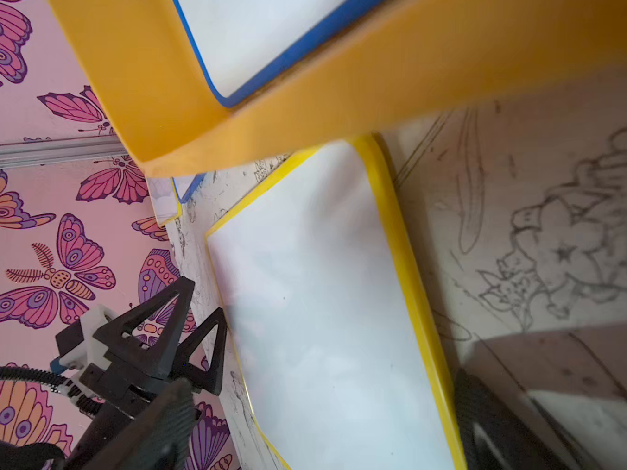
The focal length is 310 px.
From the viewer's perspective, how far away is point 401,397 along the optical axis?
12.9 cm

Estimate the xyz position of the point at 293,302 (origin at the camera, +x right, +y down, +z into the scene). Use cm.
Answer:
(-1.2, 3.7, 18.8)

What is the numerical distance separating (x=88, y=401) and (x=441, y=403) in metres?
0.313

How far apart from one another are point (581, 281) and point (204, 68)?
0.215 meters

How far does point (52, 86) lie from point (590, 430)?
79.6 centimetres

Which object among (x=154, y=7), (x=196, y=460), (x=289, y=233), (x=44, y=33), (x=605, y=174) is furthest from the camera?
(x=196, y=460)

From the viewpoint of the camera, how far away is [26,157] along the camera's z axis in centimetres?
66.0

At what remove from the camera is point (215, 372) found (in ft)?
1.104

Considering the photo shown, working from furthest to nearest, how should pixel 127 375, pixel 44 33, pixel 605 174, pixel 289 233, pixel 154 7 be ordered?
pixel 44 33 → pixel 127 375 → pixel 154 7 → pixel 289 233 → pixel 605 174

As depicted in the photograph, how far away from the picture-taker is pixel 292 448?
0.273 metres

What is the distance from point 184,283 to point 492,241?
0.868 feet

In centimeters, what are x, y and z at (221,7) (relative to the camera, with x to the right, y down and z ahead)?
(-4.7, -11.0, 15.7)

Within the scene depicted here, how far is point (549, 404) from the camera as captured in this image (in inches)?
3.24

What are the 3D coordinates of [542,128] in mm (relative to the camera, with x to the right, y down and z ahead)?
(51, -22, 67)

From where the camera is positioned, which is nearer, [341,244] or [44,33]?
[341,244]

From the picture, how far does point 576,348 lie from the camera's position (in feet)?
0.241

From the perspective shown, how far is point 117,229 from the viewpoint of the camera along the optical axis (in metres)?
0.693

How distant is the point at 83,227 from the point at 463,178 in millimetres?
784

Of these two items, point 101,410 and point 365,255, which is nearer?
point 365,255

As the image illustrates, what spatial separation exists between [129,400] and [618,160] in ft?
0.978

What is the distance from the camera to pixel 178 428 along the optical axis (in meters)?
0.090

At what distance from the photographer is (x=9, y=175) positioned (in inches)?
25.59

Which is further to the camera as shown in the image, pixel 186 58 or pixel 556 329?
pixel 186 58
